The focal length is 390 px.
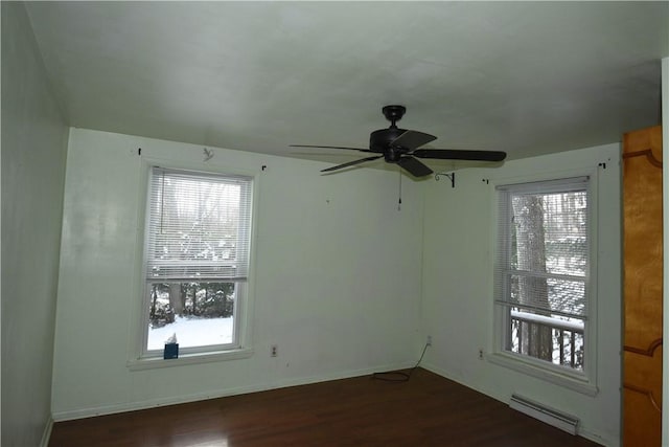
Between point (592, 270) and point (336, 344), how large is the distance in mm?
2639

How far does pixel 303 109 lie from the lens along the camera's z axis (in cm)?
271

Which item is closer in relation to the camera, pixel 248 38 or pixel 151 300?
pixel 248 38

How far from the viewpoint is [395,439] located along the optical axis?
3133 mm

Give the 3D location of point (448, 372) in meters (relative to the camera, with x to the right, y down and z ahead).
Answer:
(1.35, 1.75, 4.64)

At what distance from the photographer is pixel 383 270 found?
481 centimetres

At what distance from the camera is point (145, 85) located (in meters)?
2.35

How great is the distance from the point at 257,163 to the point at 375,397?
266 centimetres

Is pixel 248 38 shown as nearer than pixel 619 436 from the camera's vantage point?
Yes

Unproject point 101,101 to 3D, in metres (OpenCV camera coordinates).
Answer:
(-1.57, -0.82, 2.65)

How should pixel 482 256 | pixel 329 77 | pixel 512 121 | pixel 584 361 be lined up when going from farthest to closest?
pixel 482 256, pixel 584 361, pixel 512 121, pixel 329 77

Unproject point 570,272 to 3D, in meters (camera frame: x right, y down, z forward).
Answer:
(2.15, 0.45, 3.59)

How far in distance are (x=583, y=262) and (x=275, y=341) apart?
9.97ft

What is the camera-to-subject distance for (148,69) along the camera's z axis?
2.11 m

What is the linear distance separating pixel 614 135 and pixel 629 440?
2.18 m

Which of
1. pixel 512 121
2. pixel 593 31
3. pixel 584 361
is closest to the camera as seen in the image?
pixel 593 31

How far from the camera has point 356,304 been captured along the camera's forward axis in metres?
4.62

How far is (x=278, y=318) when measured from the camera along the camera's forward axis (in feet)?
13.6

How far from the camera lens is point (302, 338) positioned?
428cm

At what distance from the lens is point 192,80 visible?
223 cm

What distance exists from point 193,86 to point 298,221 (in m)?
2.17

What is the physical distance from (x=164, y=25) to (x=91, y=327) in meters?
2.76

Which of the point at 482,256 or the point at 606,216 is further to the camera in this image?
the point at 482,256
